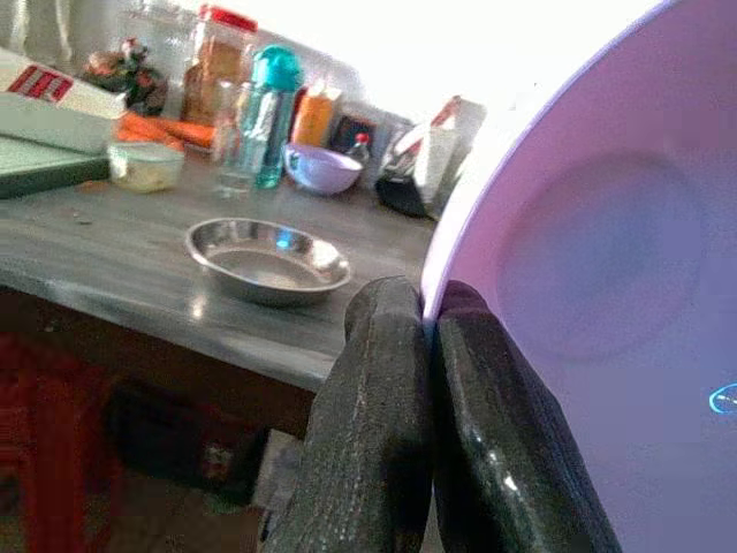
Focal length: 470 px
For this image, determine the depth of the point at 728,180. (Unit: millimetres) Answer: Roughly 123 mm.
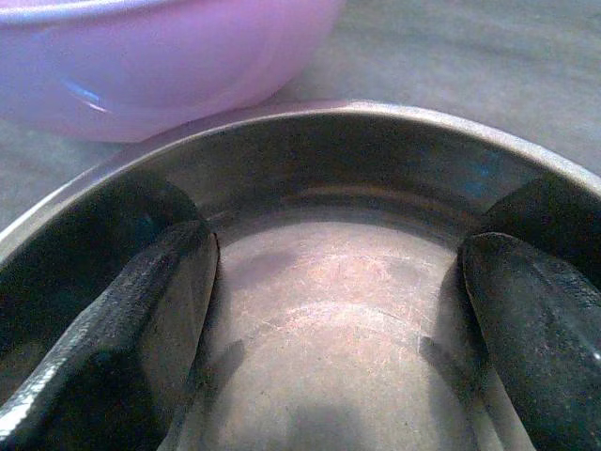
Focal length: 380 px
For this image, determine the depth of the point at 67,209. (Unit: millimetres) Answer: Roughly 83 mm.
